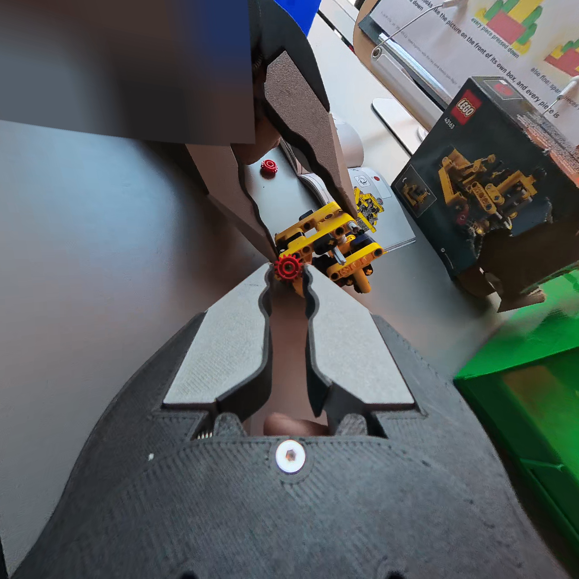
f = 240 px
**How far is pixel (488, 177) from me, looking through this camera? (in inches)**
9 in, roughly.

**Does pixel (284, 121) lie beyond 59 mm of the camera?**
Yes.

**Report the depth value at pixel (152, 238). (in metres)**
Maybe 0.19 m.

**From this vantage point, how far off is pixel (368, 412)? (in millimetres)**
It's about 63 mm away.

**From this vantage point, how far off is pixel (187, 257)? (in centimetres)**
That's 19 cm.

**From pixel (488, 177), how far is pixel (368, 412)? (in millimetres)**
Close to 257 mm.

